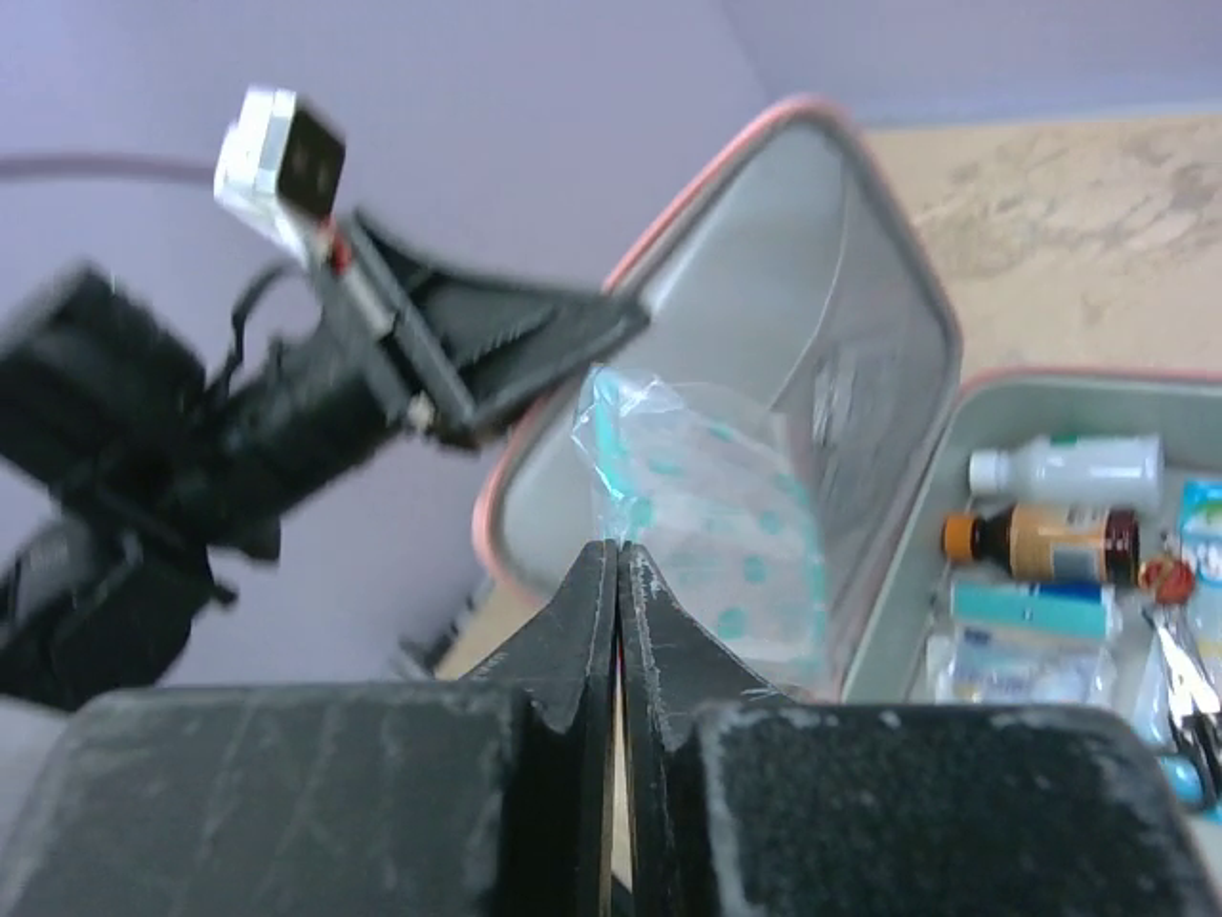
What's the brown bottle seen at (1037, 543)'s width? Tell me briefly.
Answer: The span of the brown bottle seen at (1037, 543) from edge to edge is 1.7 inches.
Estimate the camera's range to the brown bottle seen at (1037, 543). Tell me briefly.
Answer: The range from the camera to the brown bottle seen at (1037, 543) is 16.6 inches.
